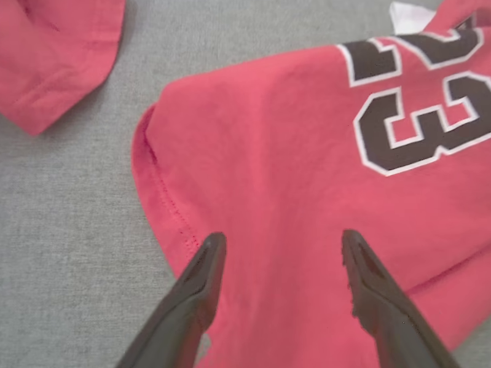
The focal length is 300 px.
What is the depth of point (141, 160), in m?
0.160
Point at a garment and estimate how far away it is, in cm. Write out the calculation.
Pixel: (422, 138)
Edge pixels: (355, 41), (460, 342)
Apparent size = sqrt((460 - 355)**2 + (342 - 41)**2) = 319 px
Physical size ~ 16.3 cm
Depth = focal length * physical size / apparent size = 300 * 16.3 / 319 = 15.3 cm
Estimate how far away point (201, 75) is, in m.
0.143
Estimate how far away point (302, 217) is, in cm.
14.9
